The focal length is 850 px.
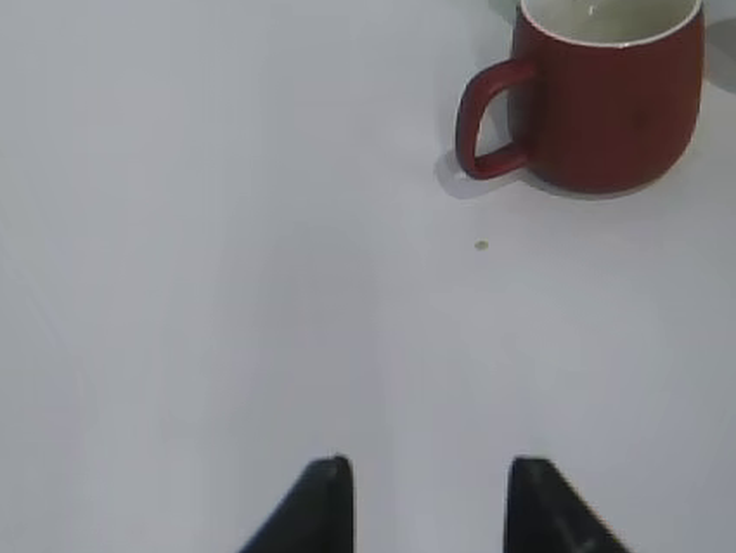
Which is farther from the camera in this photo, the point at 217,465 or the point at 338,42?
the point at 338,42

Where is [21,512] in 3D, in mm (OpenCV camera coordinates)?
(-128, 87, 322)

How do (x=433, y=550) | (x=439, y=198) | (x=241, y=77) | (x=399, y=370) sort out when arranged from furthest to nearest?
(x=241, y=77) → (x=439, y=198) → (x=399, y=370) → (x=433, y=550)

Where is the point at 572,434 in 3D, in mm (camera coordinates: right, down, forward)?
(75, 58, 311)

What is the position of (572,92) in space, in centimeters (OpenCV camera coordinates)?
(8.7, -7.8, 36.1)

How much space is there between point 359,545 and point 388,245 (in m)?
0.146

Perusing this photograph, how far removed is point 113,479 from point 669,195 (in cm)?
26.9

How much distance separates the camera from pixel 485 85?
0.370m

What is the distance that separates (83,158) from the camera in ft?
1.531

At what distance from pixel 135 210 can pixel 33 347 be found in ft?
0.291

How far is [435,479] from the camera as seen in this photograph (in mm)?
306

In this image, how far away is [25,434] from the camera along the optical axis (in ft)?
1.136

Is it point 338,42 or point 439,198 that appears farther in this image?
point 338,42

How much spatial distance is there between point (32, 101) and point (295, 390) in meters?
0.279

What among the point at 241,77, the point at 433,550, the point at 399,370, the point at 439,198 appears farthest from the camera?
the point at 241,77

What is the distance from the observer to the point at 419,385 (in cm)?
33.5

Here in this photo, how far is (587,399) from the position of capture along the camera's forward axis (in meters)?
0.320

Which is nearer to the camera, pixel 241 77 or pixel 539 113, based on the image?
pixel 539 113

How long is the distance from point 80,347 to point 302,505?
0.971 feet

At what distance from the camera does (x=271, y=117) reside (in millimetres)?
473

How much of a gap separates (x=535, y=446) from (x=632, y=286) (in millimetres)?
89

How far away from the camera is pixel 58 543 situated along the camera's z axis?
31.1cm

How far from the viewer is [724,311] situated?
340 millimetres
